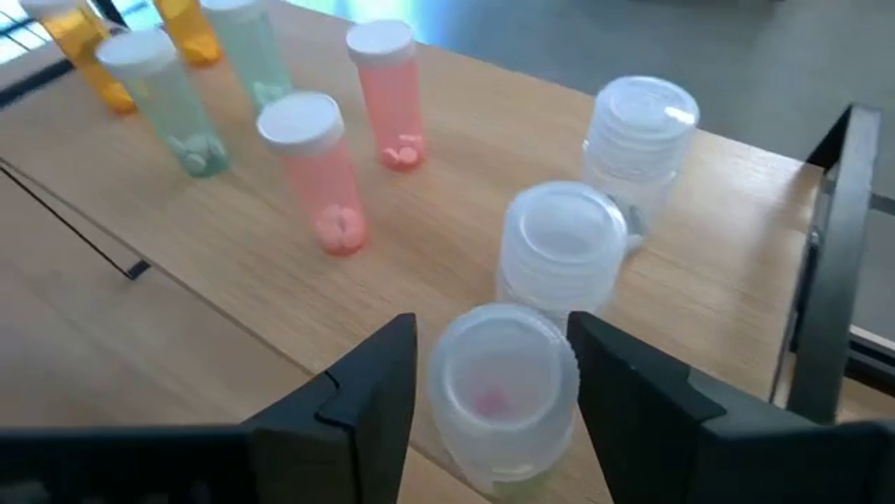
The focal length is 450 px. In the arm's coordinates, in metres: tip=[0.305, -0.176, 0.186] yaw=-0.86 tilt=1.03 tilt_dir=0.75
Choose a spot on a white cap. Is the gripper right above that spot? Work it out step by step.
White cap: pixel (381, 39)
Where the gripper would land: (499, 405)
Error right in the image ≈ -0.038 m
Error up in the image ≈ 0.116 m
Image right, in the arm's axes = (cos(yaw), sin(yaw)) = (cos(-0.86), sin(-0.86)) = (0.652, -0.758)
Image up, in the arm's axes = (-sin(yaw), cos(yaw)) = (0.758, 0.652)
Move = error right × image right + error up × image up = -0.038 × (0.652, -0.758) + 0.116 × (0.758, 0.652) = (0.063, 0.104) m
Target = tip + move = (0.305, -0.176) + (0.063, 0.104) = (0.368, -0.072) m
Length of the move = √(0.063² + 0.104²) = 0.122 m
Lined up (within 0.02 m)? 0.122 ≥ 0.02, so no
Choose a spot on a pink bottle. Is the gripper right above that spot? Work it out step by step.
Pink bottle: pixel (299, 121)
Where the gripper would land: (499, 405)
Error right in the image ≈ -0.061 m
Error up in the image ≈ 0.070 m
Image right, in the arm's axes = (cos(yaw), sin(yaw)) = (cos(-0.86), sin(-0.86)) = (0.652, -0.758)
Image up, in the arm's axes = (-sin(yaw), cos(yaw)) = (0.758, 0.652)
Move = error right × image right + error up × image up = -0.061 × (0.652, -0.758) + 0.070 × (0.758, 0.652) = (0.013, 0.092) m
Target = tip + move = (0.305, -0.176) + (0.013, 0.092) = (0.318, -0.084) m
Length of the move = √(0.013² + 0.092²) = 0.093 m
Lined up (within 0.02 m)? 0.093 ≥ 0.02, so no
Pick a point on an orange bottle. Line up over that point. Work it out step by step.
Orange bottle: pixel (76, 23)
Where the gripper would land: (499, 405)
Error right in the image ≈ -0.193 m
Error up in the image ≈ 0.165 m
Image right, in the arm's axes = (cos(yaw), sin(yaw)) = (cos(-0.86), sin(-0.86)) = (0.652, -0.758)
Image up, in the arm's axes = (-sin(yaw), cos(yaw)) = (0.758, 0.652)
Move = error right × image right + error up × image up = -0.193 × (0.652, -0.758) + 0.165 × (0.758, 0.652) = (-0.001, 0.254) m
Target = tip + move = (0.305, -0.176) + (-0.001, 0.254) = (0.304, 0.078) m
Length of the move = √((-0.001)² + 0.254²) = 0.254 m
Lined up already (within 0.02 m)? 0.254 ≥ 0.02, so no
